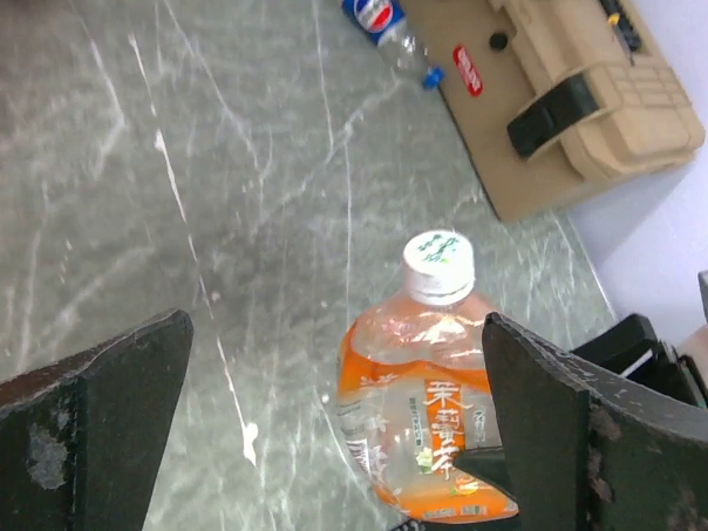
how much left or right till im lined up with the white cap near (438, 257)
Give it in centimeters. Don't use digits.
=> Right four centimetres
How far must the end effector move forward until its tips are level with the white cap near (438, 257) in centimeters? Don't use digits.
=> Six centimetres
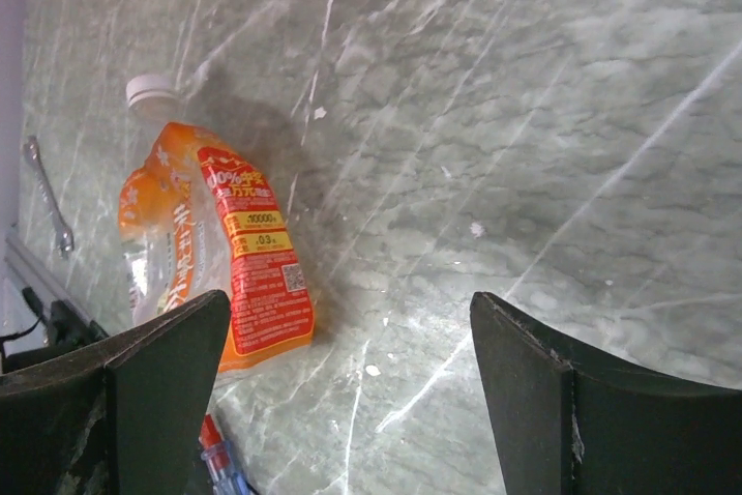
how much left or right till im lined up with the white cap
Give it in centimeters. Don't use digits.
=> Left thirteen centimetres
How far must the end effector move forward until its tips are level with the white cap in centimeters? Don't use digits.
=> Seventeen centimetres
